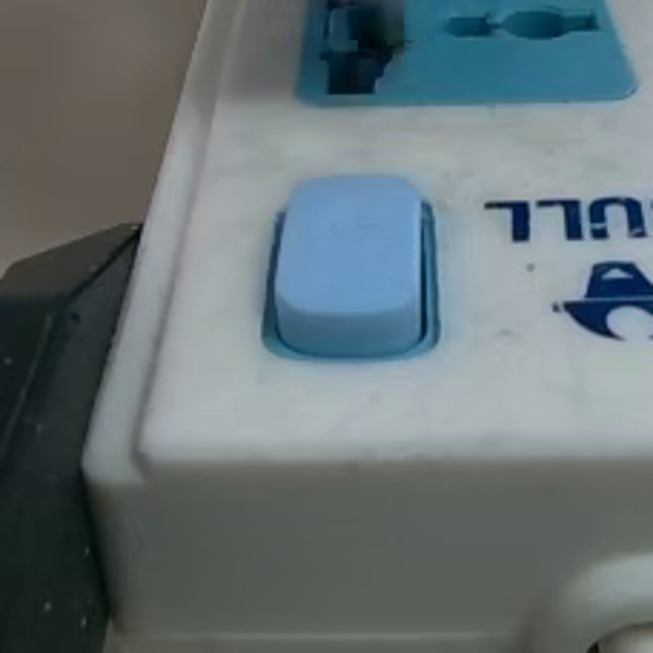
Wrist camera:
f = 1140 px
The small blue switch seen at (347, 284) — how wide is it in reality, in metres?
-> 0.011 metres.
